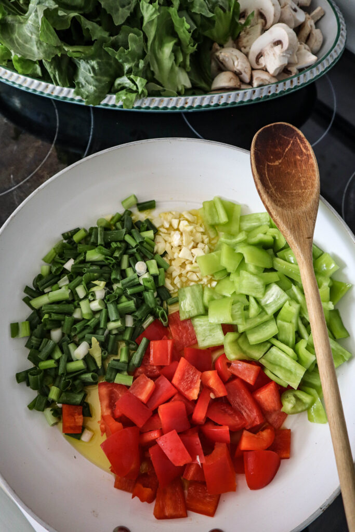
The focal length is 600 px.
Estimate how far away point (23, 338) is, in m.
0.49
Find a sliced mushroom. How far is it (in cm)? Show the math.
Position in the image: (274, 49)
Opposite edges: (256, 68), (292, 29)
Apparent size = √((292 - 256)² + (68 - 29)²) = 53 px
Physical size ≈ 4.4 cm
Distance = focal length × physical size / apparent size = 600 × 4.4 / 53 = 49.8 cm
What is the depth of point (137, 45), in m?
0.47
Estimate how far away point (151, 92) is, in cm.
50.3
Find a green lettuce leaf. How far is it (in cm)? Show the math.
Position in the image: (94, 74)
Opposite edges: (87, 104), (102, 43)
Apparent size = √((102 - 87)² + (104 - 43)²) = 63 px
Physical size ≈ 5.1 cm
Distance = focal length × physical size / apparent size = 600 × 5.1 / 63 = 48.6 cm
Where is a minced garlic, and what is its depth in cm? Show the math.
Position in the image: (182, 248)
Opposite edges: (177, 212), (187, 285)
Apparent size = √((187 - 177)² + (285 - 212)²) = 74 px
Physical size ≈ 6.5 cm
Distance = focal length × physical size / apparent size = 600 × 6.5 / 74 = 52.7 cm
